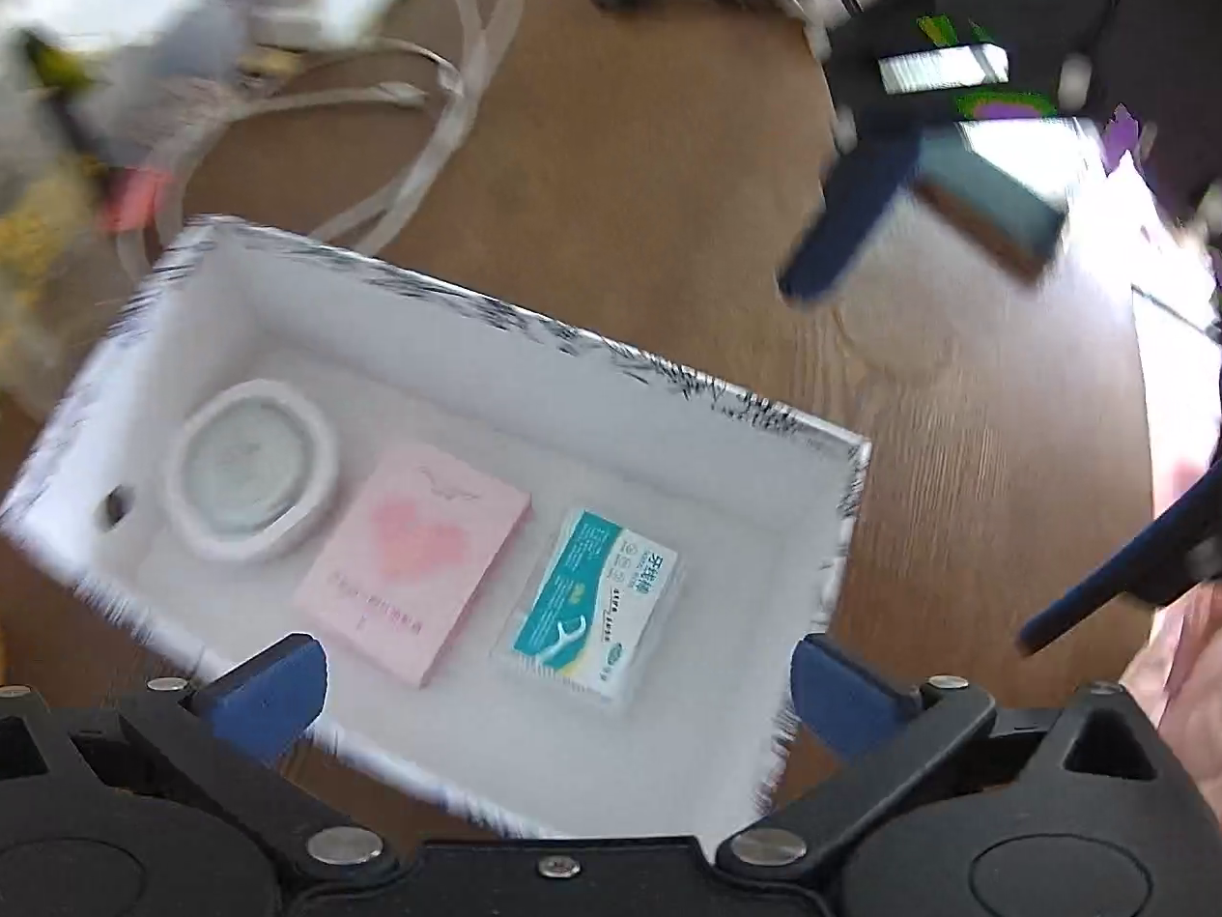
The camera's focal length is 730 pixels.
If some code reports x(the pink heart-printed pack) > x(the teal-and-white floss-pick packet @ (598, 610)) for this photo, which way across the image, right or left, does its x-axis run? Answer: left
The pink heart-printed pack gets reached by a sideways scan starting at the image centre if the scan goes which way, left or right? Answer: left
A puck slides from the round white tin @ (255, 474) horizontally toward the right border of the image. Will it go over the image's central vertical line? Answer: yes
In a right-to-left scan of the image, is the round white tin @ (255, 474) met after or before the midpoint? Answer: after
